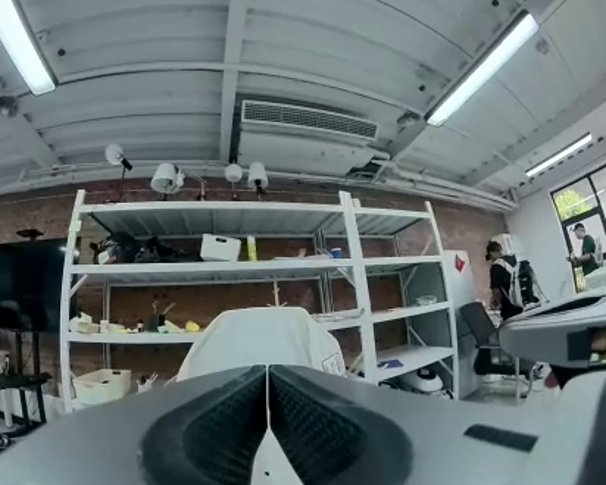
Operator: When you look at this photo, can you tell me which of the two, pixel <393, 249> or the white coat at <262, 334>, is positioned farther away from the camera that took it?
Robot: pixel <393, 249>
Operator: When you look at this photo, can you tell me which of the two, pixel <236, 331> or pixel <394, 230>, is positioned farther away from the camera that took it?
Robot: pixel <394, 230>
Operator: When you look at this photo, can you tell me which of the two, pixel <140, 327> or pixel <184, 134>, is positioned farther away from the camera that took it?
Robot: pixel <184, 134>
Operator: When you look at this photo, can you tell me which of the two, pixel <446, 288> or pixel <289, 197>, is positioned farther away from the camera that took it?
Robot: pixel <289, 197>
